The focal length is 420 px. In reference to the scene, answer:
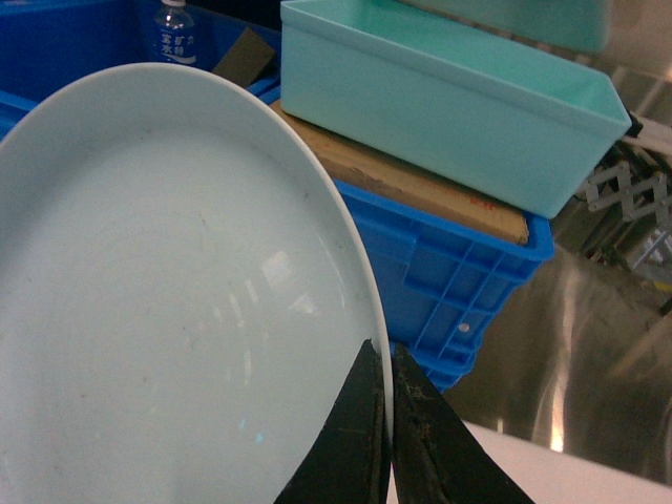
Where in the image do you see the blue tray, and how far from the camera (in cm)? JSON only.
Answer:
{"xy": [433, 267], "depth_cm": 37.5}

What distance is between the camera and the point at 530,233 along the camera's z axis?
1.257 feet

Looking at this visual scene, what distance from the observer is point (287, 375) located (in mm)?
113

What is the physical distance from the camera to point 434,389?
0.08m

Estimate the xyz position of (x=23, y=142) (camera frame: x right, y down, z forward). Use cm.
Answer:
(-10.2, -3.8, 13.5)

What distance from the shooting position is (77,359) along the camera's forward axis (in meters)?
0.14

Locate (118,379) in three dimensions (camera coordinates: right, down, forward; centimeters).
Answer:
(-7.2, 3.9, 13.5)

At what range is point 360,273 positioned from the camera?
3.81 inches

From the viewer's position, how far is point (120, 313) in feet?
0.45

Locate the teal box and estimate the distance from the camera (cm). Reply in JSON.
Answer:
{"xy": [452, 95], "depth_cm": 36.6}

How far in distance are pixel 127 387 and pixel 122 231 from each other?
2.00 inches

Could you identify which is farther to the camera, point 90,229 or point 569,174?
point 569,174

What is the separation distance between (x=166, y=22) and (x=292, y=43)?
1.056 ft

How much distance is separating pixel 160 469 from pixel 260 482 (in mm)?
36

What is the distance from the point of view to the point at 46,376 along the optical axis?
14.1cm

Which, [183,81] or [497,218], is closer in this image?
[183,81]

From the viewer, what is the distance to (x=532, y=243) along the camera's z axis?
1.206 ft

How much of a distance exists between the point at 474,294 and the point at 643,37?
397 millimetres
